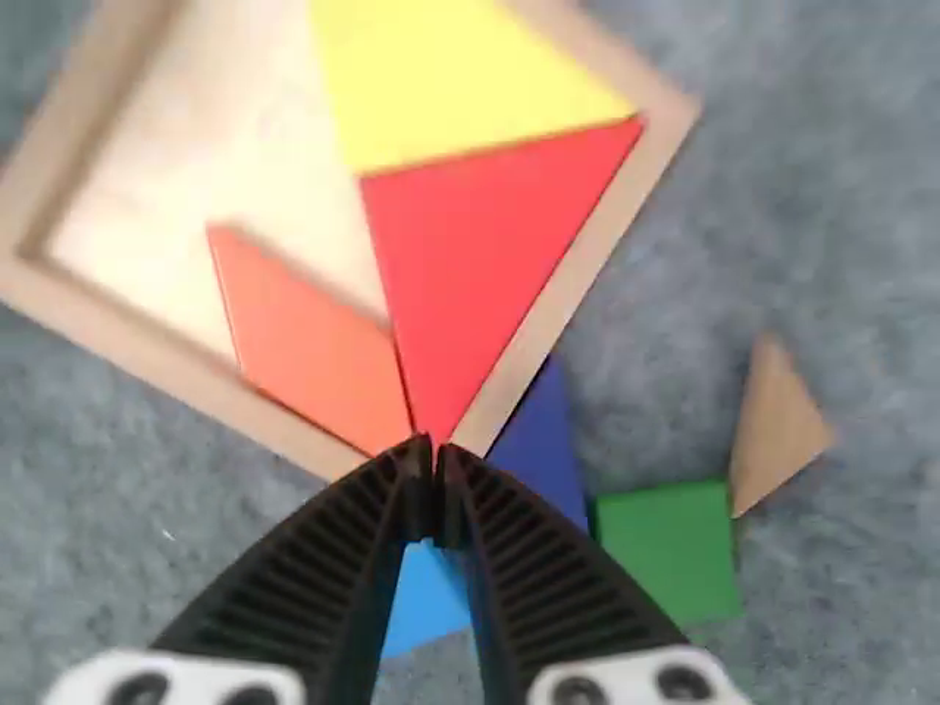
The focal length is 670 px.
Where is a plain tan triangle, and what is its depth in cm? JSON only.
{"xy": [774, 426], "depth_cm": 16.9}
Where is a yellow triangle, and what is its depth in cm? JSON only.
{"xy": [439, 74], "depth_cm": 14.8}
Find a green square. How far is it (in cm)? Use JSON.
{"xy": [669, 547], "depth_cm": 17.0}
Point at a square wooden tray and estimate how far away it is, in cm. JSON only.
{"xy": [576, 281], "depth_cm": 15.8}
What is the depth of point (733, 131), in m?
0.17
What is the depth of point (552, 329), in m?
0.16
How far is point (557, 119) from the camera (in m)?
0.15
